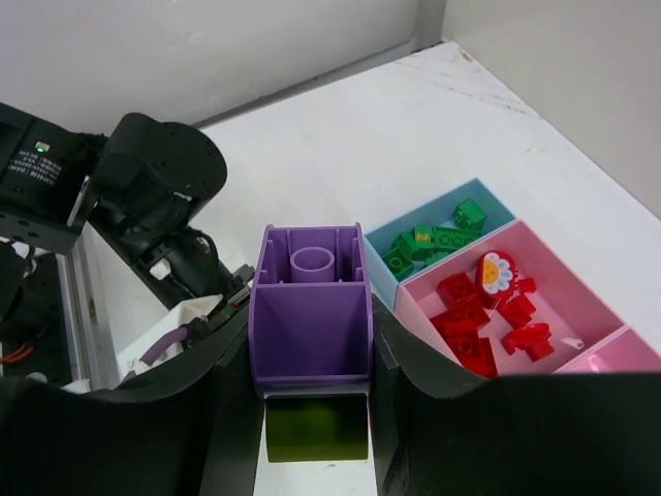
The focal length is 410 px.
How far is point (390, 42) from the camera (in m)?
0.829
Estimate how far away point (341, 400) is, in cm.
11.6
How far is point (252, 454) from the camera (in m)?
0.105
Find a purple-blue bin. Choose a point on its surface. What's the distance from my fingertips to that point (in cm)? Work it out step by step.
Where the fingertips would meet: pixel (318, 303), depth ≈ 14.9 cm
Purple-blue bin: pixel (311, 335), depth ≈ 11.1 cm
Ahead = object depth - fingertip depth = 11.1 - 14.9 = -3.8 cm
Right of the fingertips ≈ -0.1 cm
Down from the fingertips ≈ 0.4 cm
Distance = √(ahead² + right² + down²) = √((-3.8)² + (-0.1)² + 0.4²) = 3.8 cm
